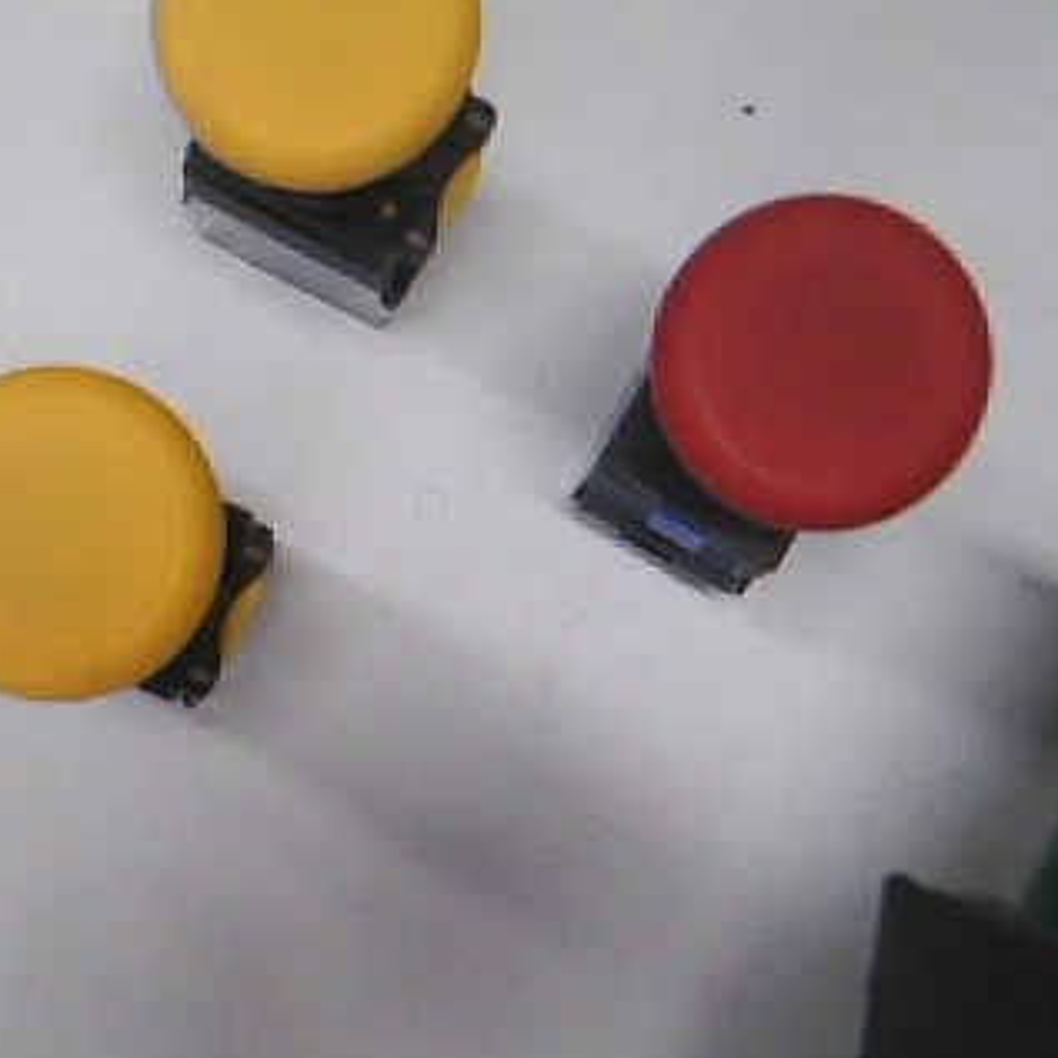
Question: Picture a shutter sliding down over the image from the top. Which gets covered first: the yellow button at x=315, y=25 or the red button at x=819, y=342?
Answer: the yellow button

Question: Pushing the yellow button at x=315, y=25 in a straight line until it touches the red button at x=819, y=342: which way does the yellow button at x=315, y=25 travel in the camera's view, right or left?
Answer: right

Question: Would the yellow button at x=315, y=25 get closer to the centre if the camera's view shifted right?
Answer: no

